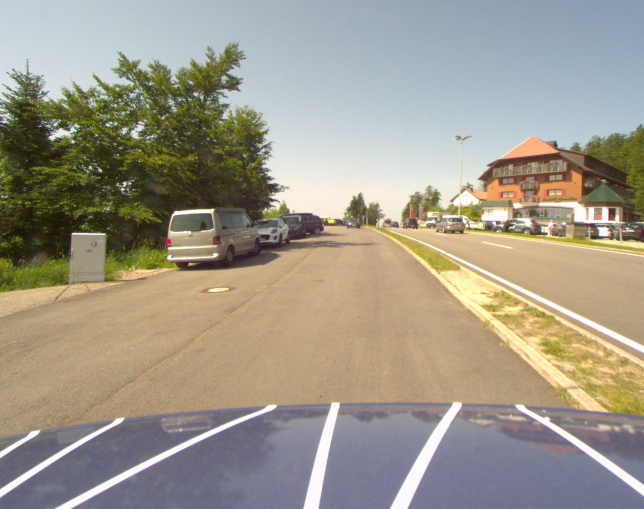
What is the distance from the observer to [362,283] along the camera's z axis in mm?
9224

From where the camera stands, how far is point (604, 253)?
1424 cm

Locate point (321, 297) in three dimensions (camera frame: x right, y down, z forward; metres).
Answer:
(0.01, 0.89, 7.80)

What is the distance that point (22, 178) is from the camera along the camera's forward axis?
13693 mm

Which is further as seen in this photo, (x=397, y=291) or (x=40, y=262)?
(x=40, y=262)

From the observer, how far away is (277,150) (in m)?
25.7

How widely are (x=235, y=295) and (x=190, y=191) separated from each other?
29.1 feet

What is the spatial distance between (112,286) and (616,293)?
12132 millimetres

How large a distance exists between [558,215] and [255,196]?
212 feet

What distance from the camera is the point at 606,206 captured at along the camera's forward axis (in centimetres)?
5983

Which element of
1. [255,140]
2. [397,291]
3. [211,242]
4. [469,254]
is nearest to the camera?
[397,291]

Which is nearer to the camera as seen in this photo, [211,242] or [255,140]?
[211,242]

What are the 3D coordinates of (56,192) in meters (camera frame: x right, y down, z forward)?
(-10.06, -2.40, 13.97)

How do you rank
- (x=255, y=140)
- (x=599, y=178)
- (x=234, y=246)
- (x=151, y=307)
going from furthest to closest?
(x=599, y=178), (x=255, y=140), (x=234, y=246), (x=151, y=307)

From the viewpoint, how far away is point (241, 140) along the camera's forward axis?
2417 centimetres

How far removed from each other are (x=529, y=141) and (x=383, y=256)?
72567mm

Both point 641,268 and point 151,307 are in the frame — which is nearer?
point 151,307

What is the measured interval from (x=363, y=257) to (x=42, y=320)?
10.0 metres

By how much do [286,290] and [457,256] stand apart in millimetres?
7853

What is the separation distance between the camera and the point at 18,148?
552 inches

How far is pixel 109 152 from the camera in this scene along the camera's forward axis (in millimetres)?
14719

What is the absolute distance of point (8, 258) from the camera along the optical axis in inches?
601

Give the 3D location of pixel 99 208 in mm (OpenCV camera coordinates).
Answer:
(-8371, -1796, 13877)
